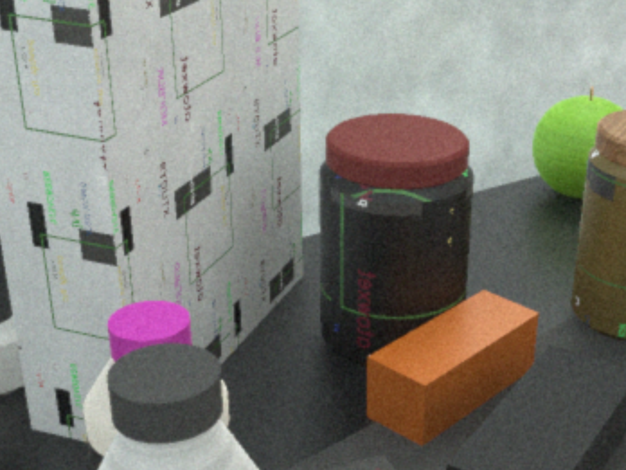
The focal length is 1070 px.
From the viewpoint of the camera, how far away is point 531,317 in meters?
0.57

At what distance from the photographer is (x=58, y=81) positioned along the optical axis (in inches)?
17.99

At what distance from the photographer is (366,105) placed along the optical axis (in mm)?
1036

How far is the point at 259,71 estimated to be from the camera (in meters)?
0.59

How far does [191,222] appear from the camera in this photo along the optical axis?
542 mm

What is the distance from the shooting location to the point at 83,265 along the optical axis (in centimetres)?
49.3

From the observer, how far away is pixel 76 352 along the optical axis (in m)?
0.52

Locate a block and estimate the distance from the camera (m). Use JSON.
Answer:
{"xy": [450, 366], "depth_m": 0.528}
